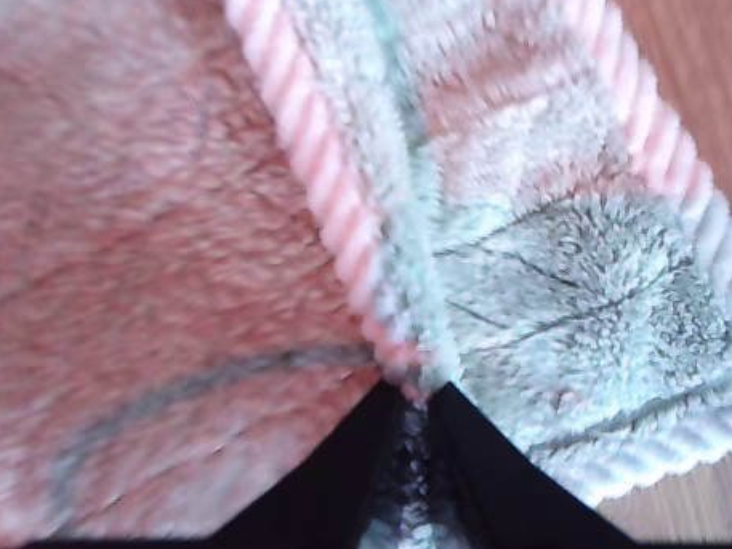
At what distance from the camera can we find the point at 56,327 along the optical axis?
147 millimetres

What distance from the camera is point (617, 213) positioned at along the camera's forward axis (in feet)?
0.443

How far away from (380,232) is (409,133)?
1.9 centimetres

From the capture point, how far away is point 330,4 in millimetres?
130

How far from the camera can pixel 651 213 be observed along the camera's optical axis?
0.134 meters

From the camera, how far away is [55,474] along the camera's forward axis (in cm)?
15.1

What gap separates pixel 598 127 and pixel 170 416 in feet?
0.326

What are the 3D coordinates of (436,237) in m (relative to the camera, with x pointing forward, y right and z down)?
(0.136, 0.013, -0.007)

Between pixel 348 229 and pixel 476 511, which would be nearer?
pixel 476 511

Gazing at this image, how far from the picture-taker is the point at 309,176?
136 mm

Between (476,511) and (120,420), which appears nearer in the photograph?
(476,511)

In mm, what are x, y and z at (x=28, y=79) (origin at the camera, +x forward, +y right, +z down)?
(141, -64, -37)

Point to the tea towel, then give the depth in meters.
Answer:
(90, 175), 0.143 meters

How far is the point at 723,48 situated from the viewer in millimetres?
130

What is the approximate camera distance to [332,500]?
87mm

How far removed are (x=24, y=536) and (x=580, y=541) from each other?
0.122 meters

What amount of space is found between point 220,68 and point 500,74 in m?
0.052
